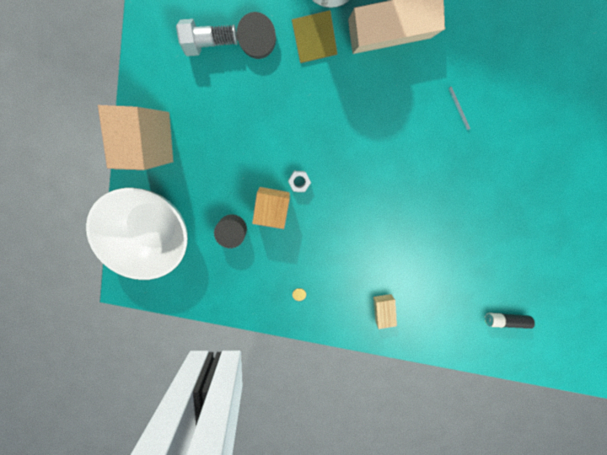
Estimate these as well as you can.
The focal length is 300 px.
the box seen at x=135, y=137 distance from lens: 307 mm.
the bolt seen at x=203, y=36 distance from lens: 337 mm.
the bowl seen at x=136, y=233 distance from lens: 422 mm.
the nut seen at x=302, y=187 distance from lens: 406 mm.
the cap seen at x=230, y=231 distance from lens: 405 mm.
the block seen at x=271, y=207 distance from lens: 383 mm.
